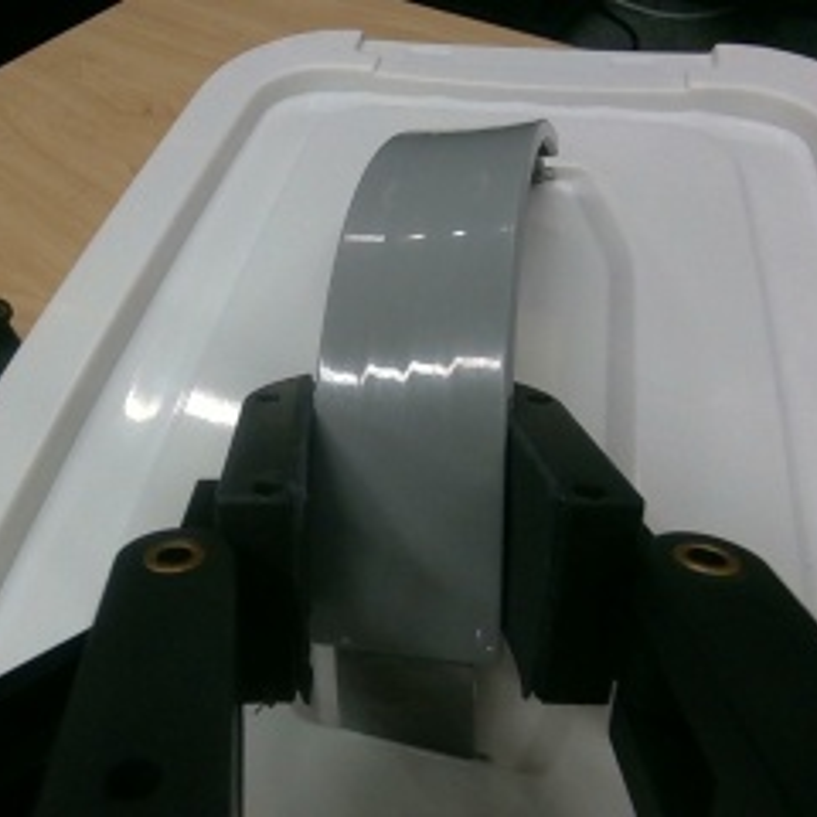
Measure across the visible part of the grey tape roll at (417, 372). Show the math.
Real size ≈ 2.4 cm
Edges: (317, 373), (507, 394)
Apparent size = sqrt((507 - 317)^2 + (394 - 373)^2) = 191 px
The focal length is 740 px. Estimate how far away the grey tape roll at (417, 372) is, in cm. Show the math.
Distance = focal length * real size / apparent size = 740 * 2.4 / 191 = 9.3 cm
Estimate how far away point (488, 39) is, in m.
0.477
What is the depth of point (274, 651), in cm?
7.7
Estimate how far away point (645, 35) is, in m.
1.723
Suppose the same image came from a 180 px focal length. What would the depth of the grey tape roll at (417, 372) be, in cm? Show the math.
Distance = focal length * real size / apparent size = 180 * 2.4 / 191 = 2.3 cm
